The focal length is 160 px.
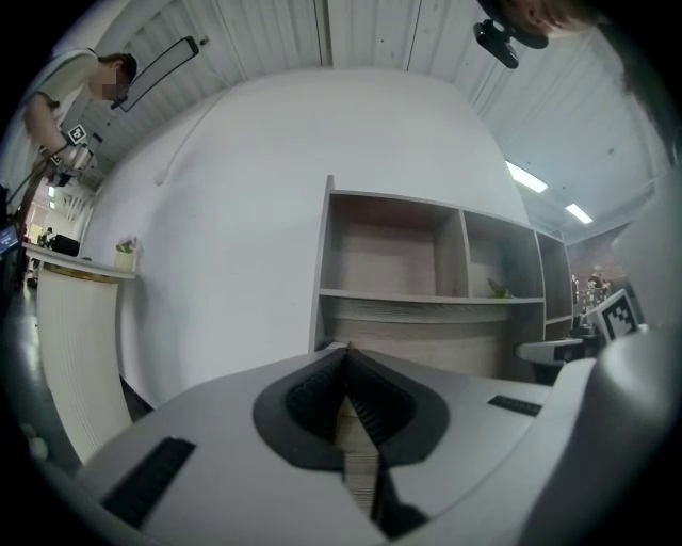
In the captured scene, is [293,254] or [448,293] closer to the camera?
[448,293]

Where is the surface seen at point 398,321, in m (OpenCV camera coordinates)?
(0.140, 0.126, 0.389)

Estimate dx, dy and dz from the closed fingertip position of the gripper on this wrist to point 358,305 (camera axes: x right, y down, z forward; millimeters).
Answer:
(30, 30, 284)

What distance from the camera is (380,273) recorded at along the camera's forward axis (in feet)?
1.399

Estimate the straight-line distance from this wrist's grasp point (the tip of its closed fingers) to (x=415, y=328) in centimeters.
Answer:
35.1

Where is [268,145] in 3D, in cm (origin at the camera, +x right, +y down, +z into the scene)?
(-32.2, -54.3, 54.8)

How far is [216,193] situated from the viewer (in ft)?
1.664

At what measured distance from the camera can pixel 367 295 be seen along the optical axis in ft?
0.928

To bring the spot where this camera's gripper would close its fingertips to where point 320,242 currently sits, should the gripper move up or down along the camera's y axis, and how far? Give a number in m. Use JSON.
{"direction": "up", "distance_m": 0.109}

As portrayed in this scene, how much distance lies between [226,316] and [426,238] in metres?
0.647

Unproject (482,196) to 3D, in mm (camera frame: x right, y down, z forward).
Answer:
(540, -294, 476)

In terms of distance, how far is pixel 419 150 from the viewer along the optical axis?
0.522 m

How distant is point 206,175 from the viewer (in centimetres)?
53.3

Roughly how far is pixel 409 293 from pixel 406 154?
1.742ft

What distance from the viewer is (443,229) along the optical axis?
0.382 meters

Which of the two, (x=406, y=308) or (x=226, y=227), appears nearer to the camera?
(x=406, y=308)

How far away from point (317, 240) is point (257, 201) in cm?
27.0

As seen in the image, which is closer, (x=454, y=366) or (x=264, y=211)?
(x=454, y=366)

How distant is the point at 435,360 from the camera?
377 mm

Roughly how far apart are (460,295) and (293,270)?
1.382ft

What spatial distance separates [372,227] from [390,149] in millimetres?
369

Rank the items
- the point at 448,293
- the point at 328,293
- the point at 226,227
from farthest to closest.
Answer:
the point at 226,227
the point at 448,293
the point at 328,293

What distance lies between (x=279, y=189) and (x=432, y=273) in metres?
0.555

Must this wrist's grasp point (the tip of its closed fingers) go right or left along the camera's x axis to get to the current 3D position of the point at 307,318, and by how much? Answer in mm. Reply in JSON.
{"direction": "left", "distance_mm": 103}

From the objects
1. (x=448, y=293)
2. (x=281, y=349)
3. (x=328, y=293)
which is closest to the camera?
(x=328, y=293)

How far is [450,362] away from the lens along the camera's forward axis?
37.5 centimetres

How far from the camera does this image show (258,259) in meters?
0.448
